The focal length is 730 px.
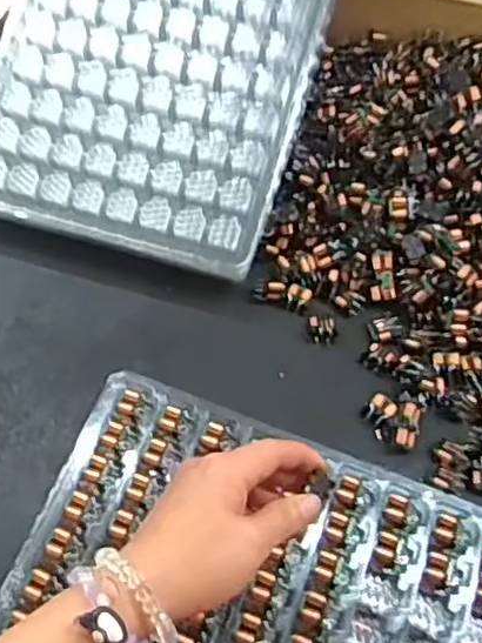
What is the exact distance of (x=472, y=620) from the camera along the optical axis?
1.551 ft

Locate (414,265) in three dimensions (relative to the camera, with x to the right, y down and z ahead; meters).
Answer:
(0.136, -0.045, 0.622)

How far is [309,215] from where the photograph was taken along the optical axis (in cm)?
63.8

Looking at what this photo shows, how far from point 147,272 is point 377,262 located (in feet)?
0.61

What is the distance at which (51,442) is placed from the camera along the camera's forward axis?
1.692 feet

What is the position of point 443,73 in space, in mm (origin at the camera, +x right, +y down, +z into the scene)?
(168, -211, 666)

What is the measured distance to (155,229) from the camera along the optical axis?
0.57 meters

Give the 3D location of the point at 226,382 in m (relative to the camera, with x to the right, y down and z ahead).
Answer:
(-0.013, 0.048, 0.567)

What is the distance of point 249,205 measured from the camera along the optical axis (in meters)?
0.58

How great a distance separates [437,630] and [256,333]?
24.3 cm

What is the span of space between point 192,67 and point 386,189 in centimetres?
19.0

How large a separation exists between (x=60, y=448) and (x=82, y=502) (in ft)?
0.19

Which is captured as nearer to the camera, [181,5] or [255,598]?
[255,598]

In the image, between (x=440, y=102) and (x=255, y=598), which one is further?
(x=440, y=102)

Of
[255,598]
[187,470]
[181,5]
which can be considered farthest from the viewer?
[181,5]

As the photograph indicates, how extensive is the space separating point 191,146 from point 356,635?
0.37 meters

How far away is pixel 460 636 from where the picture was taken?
0.47 meters

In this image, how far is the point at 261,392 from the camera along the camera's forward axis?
570 mm

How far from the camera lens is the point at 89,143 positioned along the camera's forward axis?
585 millimetres

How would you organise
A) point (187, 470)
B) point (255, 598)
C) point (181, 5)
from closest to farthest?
1. point (187, 470)
2. point (255, 598)
3. point (181, 5)

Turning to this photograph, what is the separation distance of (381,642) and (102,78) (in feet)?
1.52

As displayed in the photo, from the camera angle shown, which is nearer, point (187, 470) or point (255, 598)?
point (187, 470)

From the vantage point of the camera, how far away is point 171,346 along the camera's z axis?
0.57 metres
